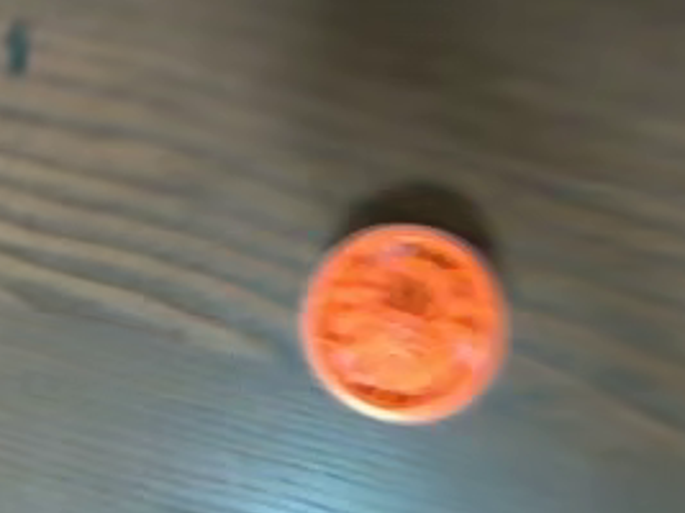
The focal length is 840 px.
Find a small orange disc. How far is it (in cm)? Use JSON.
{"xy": [404, 321], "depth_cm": 21.8}
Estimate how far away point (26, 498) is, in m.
0.25
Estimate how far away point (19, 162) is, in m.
0.25
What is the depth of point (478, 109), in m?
0.24
